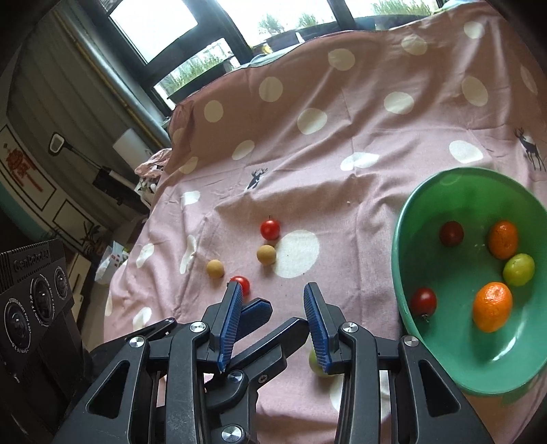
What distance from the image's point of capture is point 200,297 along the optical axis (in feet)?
0.96

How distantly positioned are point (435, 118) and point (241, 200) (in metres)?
0.41

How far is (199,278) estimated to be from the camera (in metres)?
0.30

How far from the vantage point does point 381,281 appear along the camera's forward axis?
6.77 inches

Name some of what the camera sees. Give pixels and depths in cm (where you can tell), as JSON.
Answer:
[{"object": "green plastic bowl", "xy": [398, 239], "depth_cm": 13.5}, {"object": "pink polka-dot cloth", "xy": [341, 170]}]

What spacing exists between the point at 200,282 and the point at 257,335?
129mm

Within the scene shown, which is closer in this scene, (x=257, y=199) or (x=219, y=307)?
(x=219, y=307)

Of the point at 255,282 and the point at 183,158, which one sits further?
the point at 183,158

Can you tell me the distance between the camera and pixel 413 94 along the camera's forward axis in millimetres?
291

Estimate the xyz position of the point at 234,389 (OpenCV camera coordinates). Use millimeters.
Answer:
(-15, 60, 64)

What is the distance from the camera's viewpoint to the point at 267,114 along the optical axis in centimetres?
48.0

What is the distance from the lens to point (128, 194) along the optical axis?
3.763 ft

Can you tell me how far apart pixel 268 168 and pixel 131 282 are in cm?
40.4

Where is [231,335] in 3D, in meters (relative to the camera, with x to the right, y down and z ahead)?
(-0.018, 0.044, 0.084)

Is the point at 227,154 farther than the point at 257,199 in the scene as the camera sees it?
Yes

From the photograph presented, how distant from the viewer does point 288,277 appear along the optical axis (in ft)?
0.84

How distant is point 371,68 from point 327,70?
10.5 centimetres

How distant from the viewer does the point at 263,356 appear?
0.09 meters
